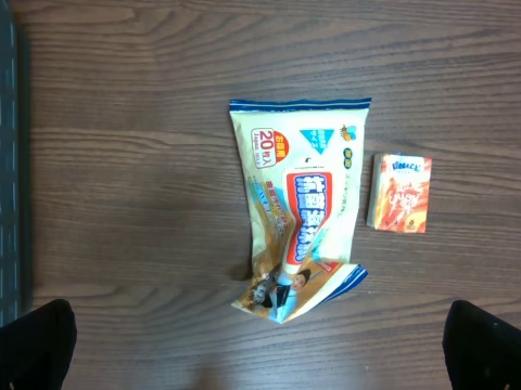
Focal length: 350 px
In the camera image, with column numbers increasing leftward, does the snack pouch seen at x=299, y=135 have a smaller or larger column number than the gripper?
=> smaller
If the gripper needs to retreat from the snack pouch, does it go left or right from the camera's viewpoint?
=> left
